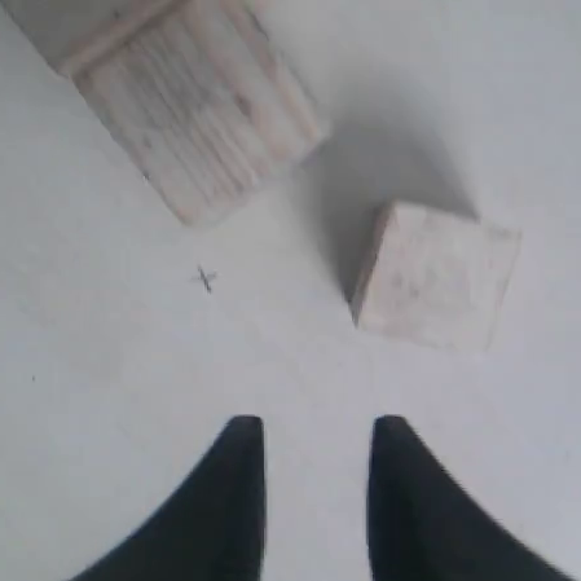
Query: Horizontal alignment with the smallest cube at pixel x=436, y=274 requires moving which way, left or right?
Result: right
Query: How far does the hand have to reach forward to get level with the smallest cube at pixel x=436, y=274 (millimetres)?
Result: 69
